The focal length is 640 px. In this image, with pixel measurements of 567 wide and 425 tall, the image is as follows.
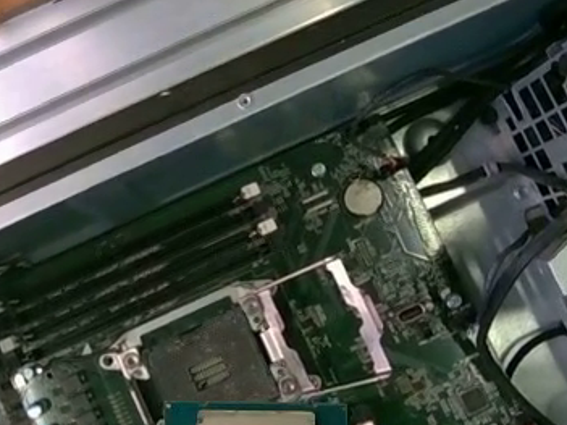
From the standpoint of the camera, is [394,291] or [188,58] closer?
[394,291]

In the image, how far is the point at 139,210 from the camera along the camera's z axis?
1.074 ft

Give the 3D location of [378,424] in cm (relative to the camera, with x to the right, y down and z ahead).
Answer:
(5.0, 11.2, 34.1)

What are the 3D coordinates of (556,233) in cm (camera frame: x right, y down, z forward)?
(11.6, 0.9, 28.6)

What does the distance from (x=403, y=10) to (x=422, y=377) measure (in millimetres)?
207

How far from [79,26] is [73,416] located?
0.733ft

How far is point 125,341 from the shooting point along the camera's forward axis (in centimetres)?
33.2

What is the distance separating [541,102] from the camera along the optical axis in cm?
33.1

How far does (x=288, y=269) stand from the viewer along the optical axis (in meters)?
0.35

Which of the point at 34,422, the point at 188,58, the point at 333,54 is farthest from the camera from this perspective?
the point at 188,58

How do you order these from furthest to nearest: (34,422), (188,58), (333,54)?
(188,58) → (34,422) → (333,54)

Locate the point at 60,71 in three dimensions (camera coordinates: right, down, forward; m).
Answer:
(-0.131, -0.083, 0.369)

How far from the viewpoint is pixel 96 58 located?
372mm

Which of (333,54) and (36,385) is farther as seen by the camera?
(36,385)

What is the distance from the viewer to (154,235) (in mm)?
341

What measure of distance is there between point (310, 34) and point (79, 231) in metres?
0.18

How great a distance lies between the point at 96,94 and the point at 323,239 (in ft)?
0.51

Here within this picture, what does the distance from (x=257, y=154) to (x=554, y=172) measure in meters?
0.15

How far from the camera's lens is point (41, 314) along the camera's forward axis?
33.0 centimetres

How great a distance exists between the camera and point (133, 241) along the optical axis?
0.34 meters

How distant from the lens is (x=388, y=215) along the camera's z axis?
35.5cm

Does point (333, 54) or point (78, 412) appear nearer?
point (333, 54)

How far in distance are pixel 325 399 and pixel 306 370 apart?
0.72 inches
